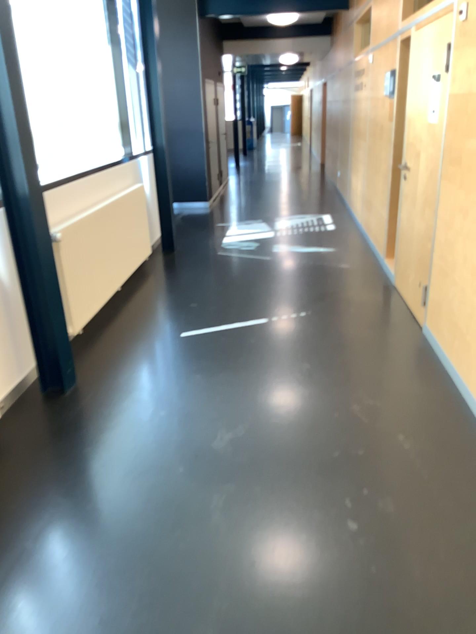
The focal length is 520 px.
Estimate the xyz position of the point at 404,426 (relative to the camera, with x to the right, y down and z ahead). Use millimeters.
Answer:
(852, 592, 2662)

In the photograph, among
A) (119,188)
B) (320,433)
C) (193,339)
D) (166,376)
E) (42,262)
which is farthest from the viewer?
(119,188)

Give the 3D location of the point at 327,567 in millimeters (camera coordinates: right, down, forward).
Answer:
(321, 915, 1856)

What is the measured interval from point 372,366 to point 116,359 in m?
1.67

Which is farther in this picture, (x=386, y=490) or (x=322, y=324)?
(x=322, y=324)

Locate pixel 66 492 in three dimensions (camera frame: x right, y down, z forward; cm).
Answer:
(-74, 80, 228)

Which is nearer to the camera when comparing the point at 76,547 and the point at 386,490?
the point at 76,547

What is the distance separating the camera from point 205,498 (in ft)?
7.28

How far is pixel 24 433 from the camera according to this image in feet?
8.95

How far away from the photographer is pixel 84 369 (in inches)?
133

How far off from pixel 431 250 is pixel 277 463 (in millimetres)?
1886

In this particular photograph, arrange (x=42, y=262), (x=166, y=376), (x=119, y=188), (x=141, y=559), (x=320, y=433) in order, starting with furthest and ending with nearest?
1. (x=119, y=188)
2. (x=166, y=376)
3. (x=42, y=262)
4. (x=320, y=433)
5. (x=141, y=559)

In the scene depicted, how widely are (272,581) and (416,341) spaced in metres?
2.19

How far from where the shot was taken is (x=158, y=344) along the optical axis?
372 cm

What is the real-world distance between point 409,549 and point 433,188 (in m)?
2.31

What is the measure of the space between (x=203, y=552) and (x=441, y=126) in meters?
2.75

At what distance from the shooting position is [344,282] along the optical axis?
4.77 metres

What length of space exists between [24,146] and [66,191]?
114 cm

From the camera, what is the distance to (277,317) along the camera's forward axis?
4.09 meters

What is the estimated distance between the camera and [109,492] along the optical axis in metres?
2.27

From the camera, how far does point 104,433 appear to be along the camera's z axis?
8.85ft

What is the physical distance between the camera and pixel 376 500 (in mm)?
2172

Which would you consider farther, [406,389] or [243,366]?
[243,366]
